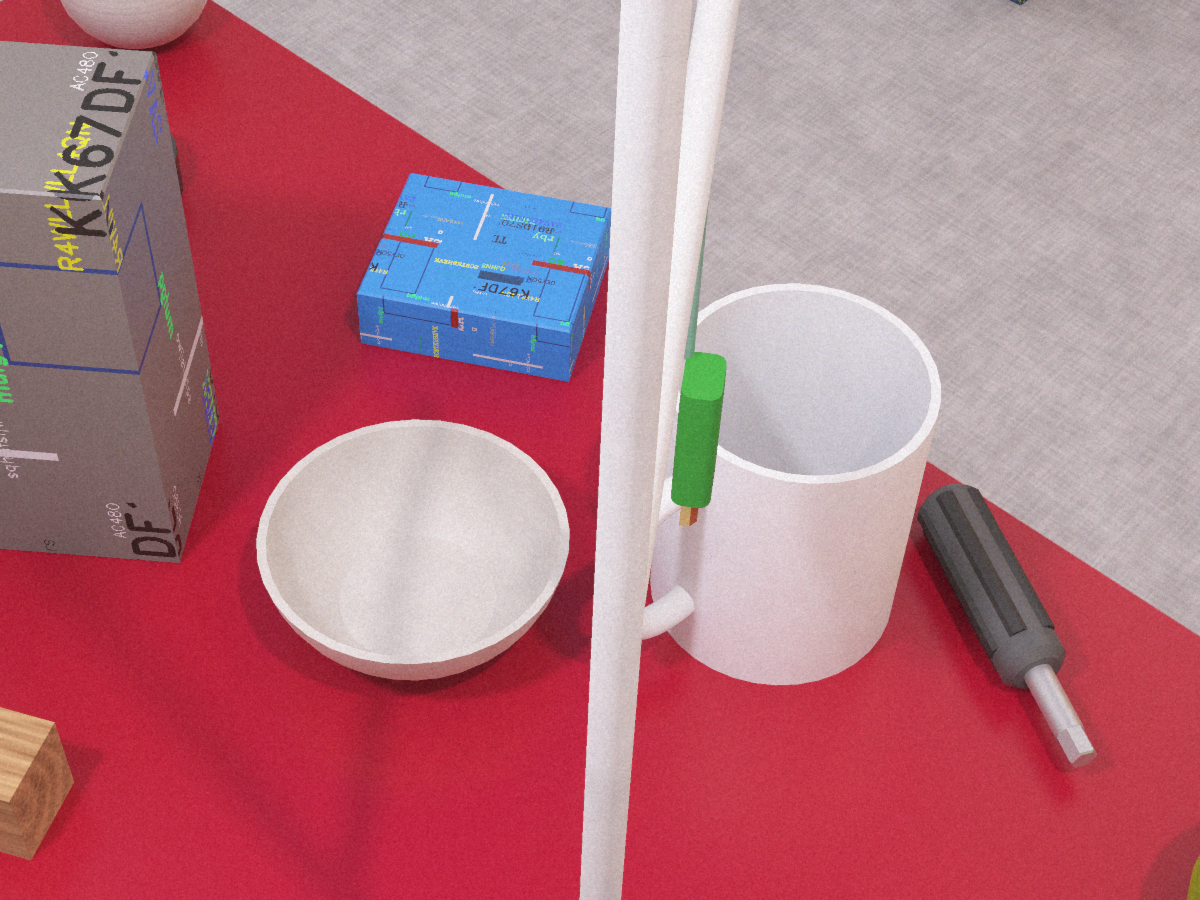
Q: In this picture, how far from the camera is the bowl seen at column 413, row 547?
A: roughly 66.7 cm
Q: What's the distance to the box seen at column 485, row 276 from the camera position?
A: roughly 72.2 cm
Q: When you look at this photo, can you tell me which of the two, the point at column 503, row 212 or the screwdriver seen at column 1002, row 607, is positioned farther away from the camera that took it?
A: the point at column 503, row 212
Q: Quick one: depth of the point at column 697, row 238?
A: roughly 36.5 cm
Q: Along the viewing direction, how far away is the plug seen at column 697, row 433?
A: roughly 48.0 cm
